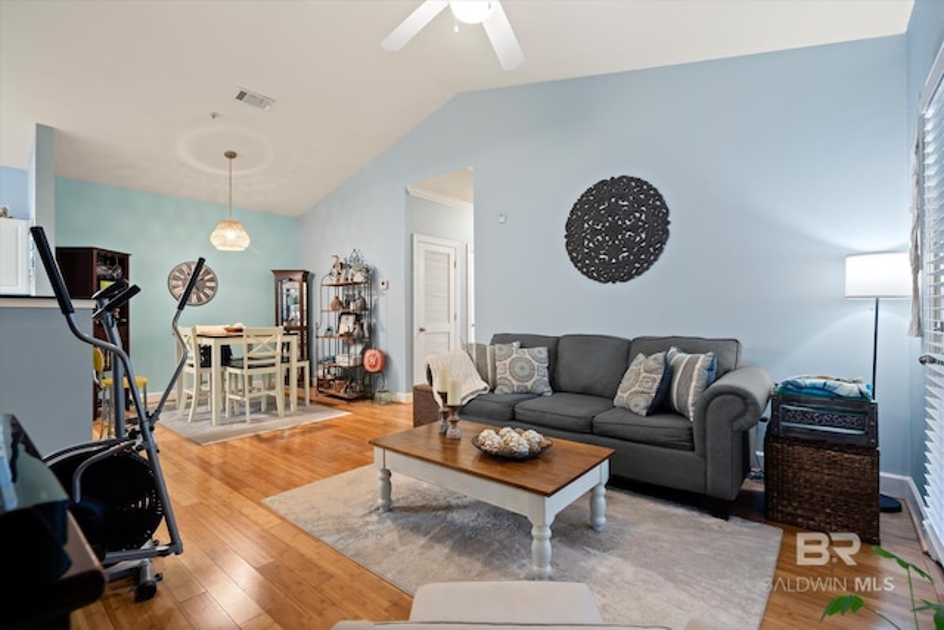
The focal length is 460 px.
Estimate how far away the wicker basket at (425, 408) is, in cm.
376.8
